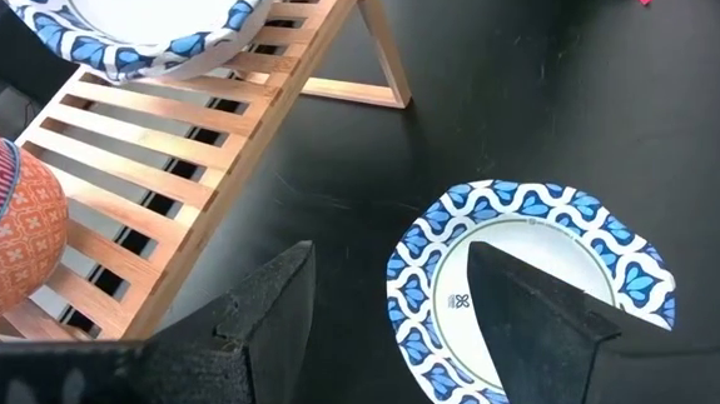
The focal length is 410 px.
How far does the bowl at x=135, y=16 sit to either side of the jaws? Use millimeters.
left: 174 millimeters
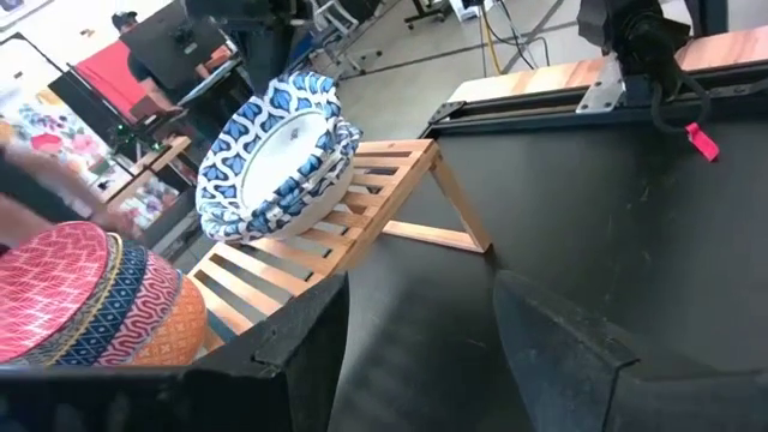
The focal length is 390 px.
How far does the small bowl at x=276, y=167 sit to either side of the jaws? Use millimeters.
left: 133 millimeters
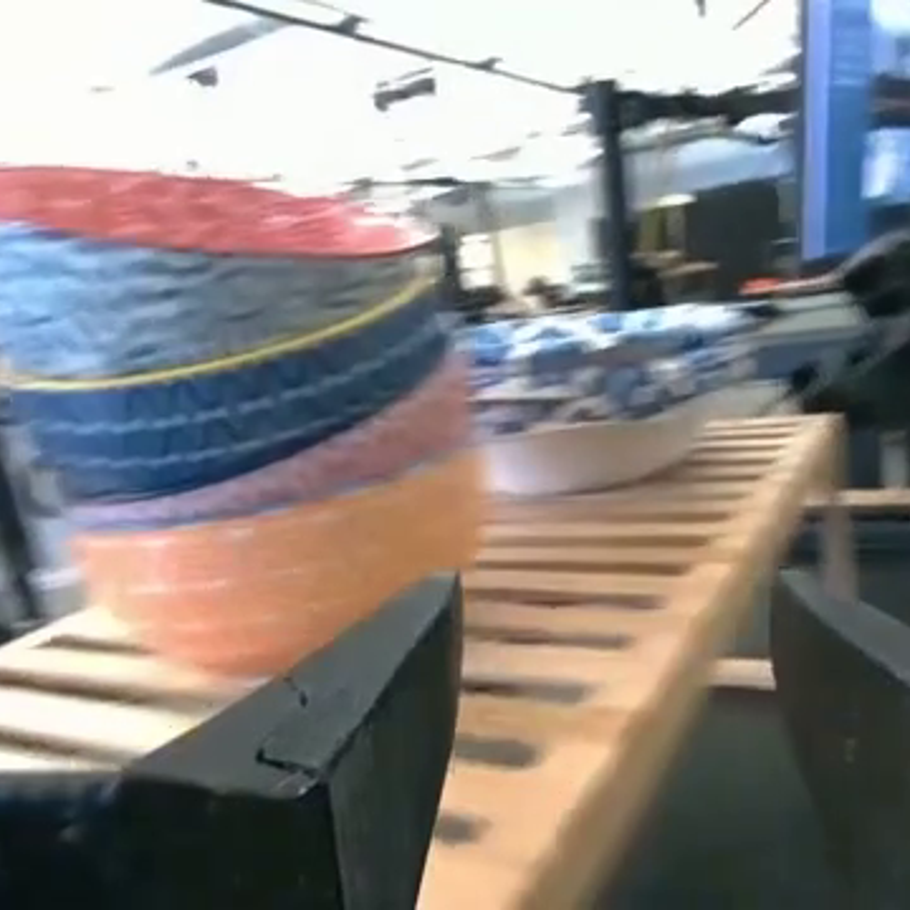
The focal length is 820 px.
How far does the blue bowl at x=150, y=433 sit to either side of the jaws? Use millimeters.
left: 100 millimeters
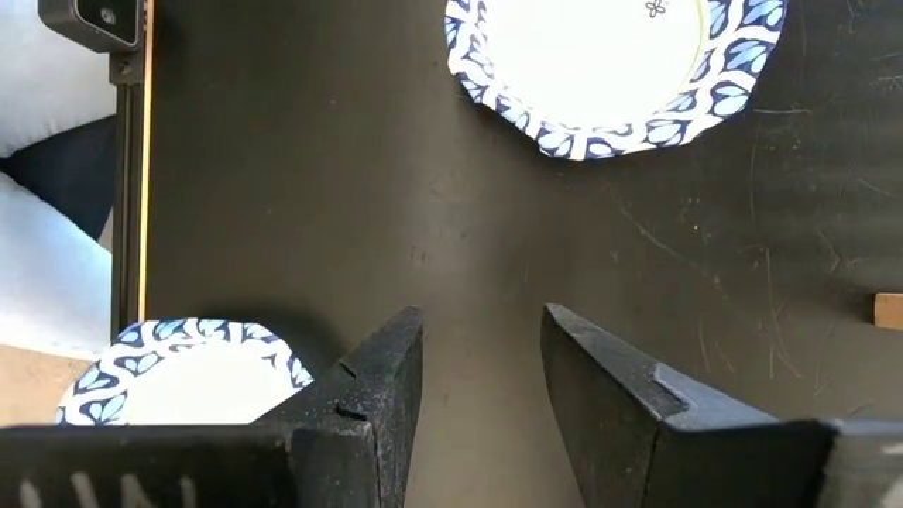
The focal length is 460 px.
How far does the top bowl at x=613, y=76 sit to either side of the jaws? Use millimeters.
right: 89 millimeters
